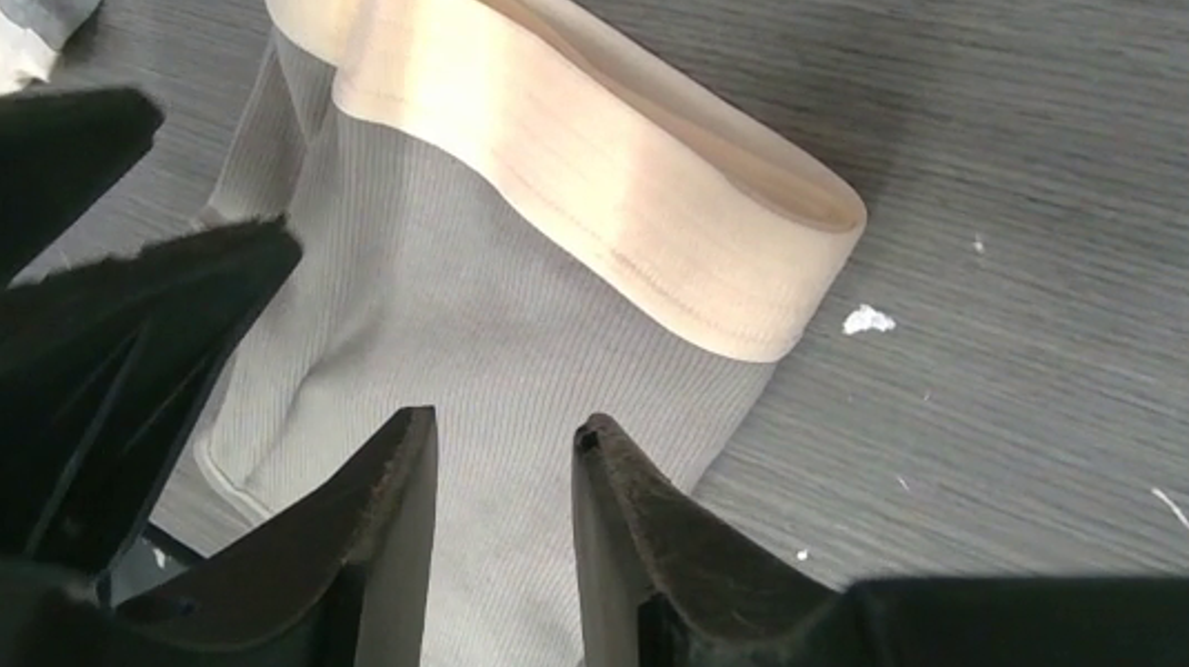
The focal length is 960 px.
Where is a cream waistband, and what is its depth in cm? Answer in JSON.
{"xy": [707, 218], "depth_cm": 18.5}
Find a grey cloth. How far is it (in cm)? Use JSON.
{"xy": [441, 312], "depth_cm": 25.5}
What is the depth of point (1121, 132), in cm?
16.2
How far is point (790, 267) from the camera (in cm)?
18.2
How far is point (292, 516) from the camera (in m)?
0.10
